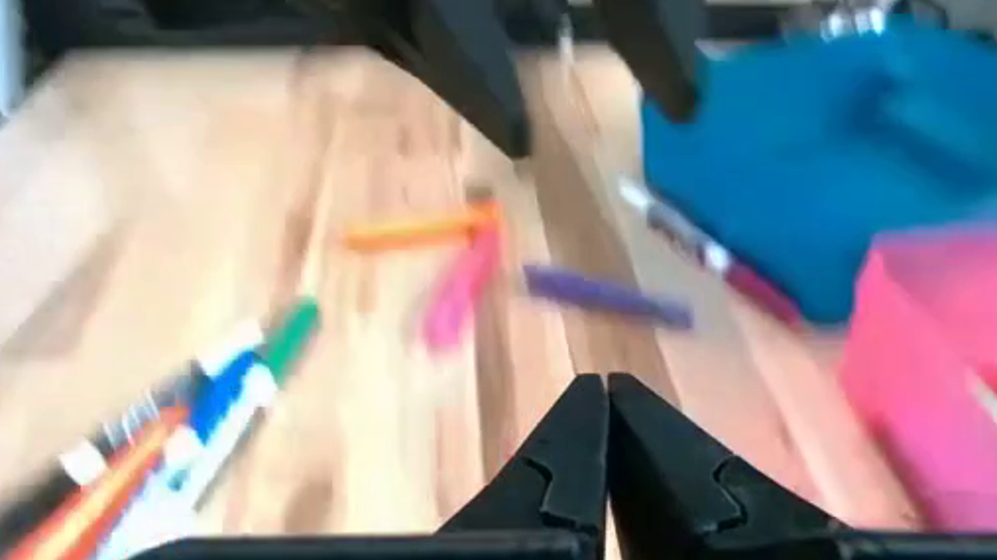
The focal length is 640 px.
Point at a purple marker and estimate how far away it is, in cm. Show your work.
Position in the image: (561, 285)
Endpoints: (526, 276), (692, 317)
Apparent size = sqrt((692 - 526)**2 + (317 - 276)**2) = 171 px
Physical size ~ 8.8 cm
Distance from the camera = focal length * physical size / apparent size = 640 * 8.8 / 171 = 32.9 cm
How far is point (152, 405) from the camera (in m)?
0.26
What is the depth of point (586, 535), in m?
0.06
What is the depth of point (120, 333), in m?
0.30
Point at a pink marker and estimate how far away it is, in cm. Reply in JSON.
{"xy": [469, 272], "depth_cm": 33.5}
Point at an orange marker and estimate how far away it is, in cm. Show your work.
Position in the image: (404, 232)
Endpoints: (347, 245), (496, 215)
Apparent size = sqrt((496 - 347)**2 + (245 - 215)**2) = 152 px
Physical size ~ 8.5 cm
Distance from the camera = focal length * physical size / apparent size = 640 * 8.5 / 152 = 35.8 cm
